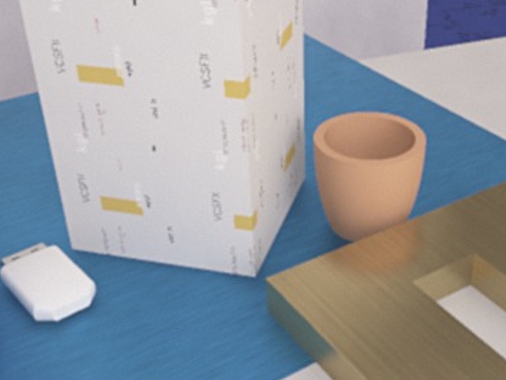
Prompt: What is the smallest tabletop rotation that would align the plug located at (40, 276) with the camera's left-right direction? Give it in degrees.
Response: 53

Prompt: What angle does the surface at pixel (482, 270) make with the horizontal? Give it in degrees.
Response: 89

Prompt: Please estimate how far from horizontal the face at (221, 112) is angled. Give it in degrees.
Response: 90

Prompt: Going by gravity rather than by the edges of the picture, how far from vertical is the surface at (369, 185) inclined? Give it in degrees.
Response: 3

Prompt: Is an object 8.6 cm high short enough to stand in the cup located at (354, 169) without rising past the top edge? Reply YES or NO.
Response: NO

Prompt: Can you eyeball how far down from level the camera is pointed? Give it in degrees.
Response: 32

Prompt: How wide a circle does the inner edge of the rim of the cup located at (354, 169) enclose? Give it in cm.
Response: 4.2

